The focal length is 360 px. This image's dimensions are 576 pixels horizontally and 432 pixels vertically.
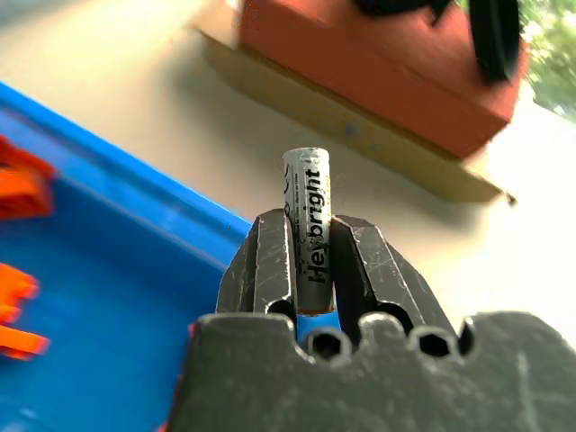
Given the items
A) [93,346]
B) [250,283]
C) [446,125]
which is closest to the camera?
[250,283]

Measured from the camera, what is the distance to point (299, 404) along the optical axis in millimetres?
45

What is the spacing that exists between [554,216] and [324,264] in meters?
0.357

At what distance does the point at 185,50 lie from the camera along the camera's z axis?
1.125ft

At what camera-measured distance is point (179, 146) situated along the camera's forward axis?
0.286 metres

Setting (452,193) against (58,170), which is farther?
(452,193)

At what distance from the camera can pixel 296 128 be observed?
12.47 inches

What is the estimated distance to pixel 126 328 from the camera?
0.213 meters

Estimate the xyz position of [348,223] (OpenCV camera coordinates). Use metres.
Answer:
(0.016, 0.002, 0.090)

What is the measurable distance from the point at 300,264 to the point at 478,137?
8.56 inches

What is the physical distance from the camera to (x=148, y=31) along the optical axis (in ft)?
1.133

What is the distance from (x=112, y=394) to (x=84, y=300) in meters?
0.058

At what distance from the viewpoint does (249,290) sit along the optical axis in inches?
2.52

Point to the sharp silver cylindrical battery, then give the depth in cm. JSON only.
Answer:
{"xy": [307, 230], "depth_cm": 9.8}

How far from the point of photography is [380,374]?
0.049m

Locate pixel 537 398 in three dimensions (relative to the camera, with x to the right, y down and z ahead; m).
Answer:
(0.033, 0.024, 0.046)

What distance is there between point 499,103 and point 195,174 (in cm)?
22.0

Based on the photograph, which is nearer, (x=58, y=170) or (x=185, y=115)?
(x=58, y=170)
